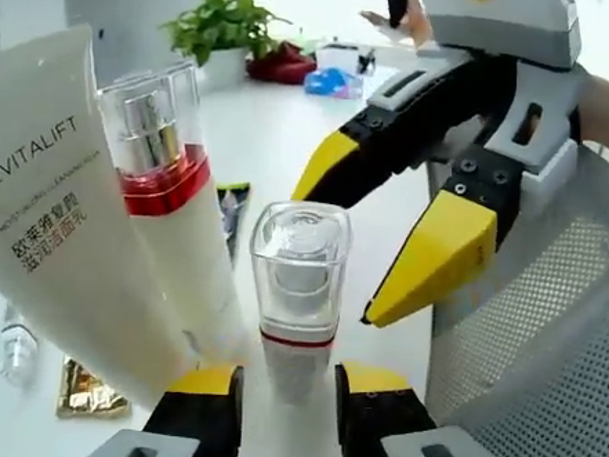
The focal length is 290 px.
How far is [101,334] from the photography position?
0.07m

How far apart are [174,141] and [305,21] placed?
2283mm

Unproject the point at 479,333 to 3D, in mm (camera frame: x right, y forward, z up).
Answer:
(126, 171, -72)

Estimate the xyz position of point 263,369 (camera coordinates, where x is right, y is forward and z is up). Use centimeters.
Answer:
(-2.5, 16.6, -8.8)

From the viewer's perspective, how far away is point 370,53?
1286 mm

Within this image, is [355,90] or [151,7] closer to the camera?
[355,90]

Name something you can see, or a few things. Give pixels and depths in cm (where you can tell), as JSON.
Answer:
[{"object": "red-collared pump bottle", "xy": [162, 199], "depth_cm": 9.2}, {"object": "small clear-capped white bottle", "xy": [297, 294]}]

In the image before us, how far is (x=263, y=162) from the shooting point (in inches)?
15.20

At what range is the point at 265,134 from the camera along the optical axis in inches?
18.45

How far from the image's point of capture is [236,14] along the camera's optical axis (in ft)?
2.30

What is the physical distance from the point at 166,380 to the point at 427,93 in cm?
16.6

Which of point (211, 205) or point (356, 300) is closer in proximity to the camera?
point (211, 205)

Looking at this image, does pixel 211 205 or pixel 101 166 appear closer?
pixel 101 166

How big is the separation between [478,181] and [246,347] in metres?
0.16

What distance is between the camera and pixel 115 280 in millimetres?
73

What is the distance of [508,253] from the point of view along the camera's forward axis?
17.1cm

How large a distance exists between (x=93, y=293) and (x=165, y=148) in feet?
0.18

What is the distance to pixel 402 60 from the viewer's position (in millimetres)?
1743
